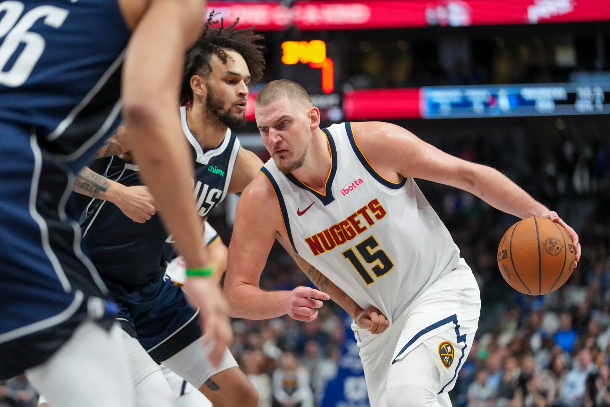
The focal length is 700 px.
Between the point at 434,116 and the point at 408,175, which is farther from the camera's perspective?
the point at 434,116

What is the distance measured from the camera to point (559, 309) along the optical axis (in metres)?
13.3

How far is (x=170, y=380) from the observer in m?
4.70

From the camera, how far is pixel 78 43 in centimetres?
170

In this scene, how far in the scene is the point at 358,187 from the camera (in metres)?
3.97

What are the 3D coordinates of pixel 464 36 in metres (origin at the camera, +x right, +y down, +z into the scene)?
(2.97, -3.11, 12.93)

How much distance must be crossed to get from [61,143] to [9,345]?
0.49 meters

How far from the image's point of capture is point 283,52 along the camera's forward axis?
38.2ft

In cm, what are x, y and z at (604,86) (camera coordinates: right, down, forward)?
(526, -206, 1222)

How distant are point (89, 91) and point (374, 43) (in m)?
19.4

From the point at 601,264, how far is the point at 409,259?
454 inches

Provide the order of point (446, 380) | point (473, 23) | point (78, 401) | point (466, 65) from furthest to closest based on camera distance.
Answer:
point (466, 65), point (473, 23), point (446, 380), point (78, 401)

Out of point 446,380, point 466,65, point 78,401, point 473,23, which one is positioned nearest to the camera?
point 78,401

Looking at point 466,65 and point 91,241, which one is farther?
point 466,65

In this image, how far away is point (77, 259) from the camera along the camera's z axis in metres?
1.74

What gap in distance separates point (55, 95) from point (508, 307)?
46.3 feet

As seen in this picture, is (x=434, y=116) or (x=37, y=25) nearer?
(x=37, y=25)

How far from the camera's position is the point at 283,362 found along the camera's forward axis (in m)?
12.2

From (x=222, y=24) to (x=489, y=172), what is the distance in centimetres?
206

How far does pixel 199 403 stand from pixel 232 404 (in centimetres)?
42

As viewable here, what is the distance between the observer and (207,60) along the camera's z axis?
14.8 ft

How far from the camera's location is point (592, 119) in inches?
501

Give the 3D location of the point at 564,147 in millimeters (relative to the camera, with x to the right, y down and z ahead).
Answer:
(6556, -1426, 17594)
